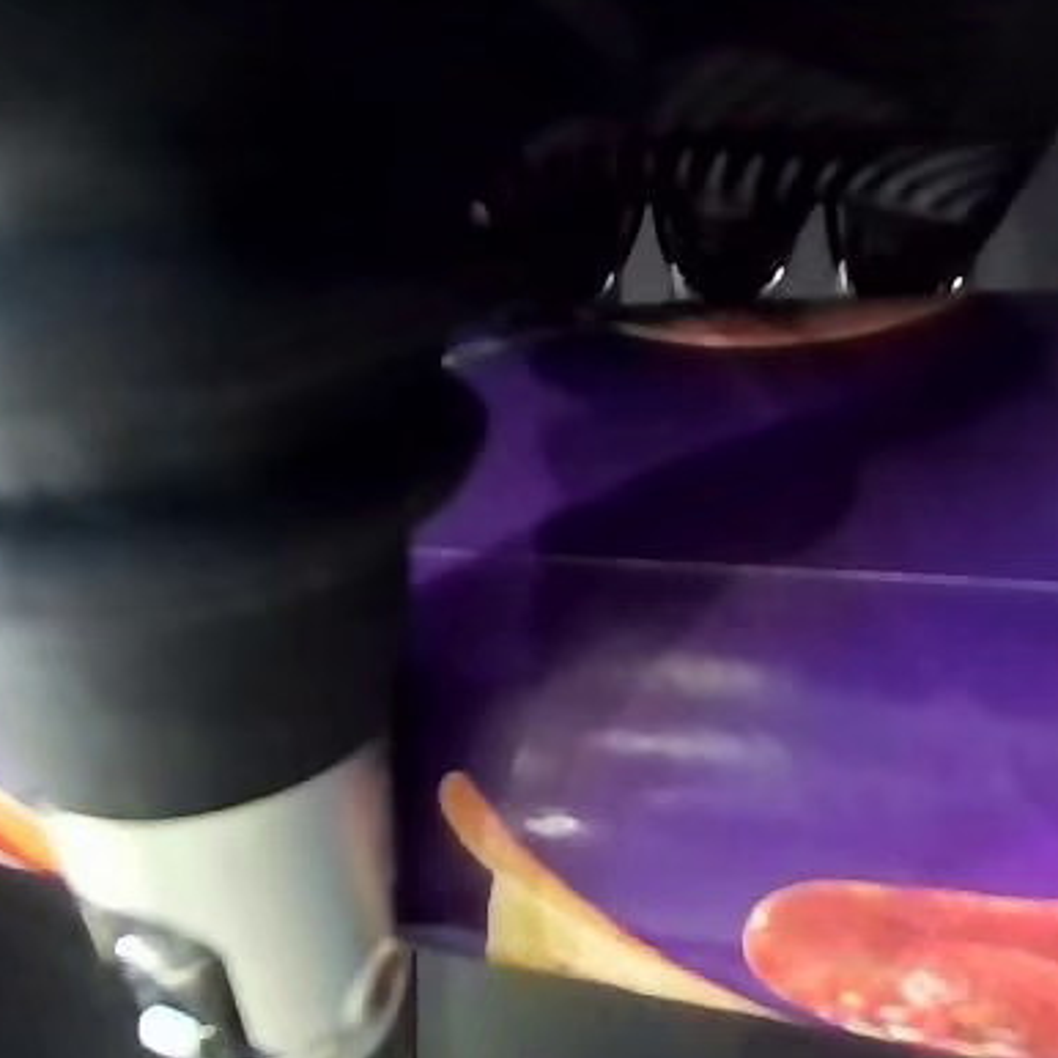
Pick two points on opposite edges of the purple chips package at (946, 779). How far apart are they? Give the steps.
Physical span ≈ 7.0 cm
Endpoints: (946, 308), (946, 1048)
Apparent span = 1048 − 308 = 740 px
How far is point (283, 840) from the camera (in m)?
0.07
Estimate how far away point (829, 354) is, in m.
0.08
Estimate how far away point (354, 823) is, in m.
0.07
